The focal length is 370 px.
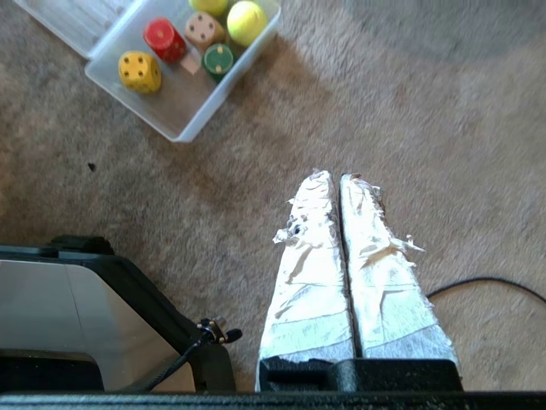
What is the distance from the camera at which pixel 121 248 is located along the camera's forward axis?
655 mm

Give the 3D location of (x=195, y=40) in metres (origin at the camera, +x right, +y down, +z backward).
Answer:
(-0.124, -0.265, -0.603)

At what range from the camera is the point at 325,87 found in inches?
25.14

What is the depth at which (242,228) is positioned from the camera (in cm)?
64.2

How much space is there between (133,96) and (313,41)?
32.8 centimetres

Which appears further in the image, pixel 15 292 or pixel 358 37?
pixel 358 37

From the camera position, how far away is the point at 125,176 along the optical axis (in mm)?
657

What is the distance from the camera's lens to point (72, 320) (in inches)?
15.63

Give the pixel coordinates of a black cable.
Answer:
(543, 299)

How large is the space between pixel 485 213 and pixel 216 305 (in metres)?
0.498

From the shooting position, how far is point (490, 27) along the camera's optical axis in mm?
625

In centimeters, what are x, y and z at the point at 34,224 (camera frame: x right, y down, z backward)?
(-40.9, 3.4, -66.6)

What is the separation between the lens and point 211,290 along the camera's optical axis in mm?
643

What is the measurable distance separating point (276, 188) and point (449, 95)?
1.141 ft

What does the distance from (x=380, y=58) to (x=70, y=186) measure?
585 millimetres

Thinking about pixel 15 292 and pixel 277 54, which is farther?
pixel 277 54

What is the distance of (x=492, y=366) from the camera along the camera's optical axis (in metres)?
0.615

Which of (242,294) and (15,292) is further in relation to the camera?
(242,294)
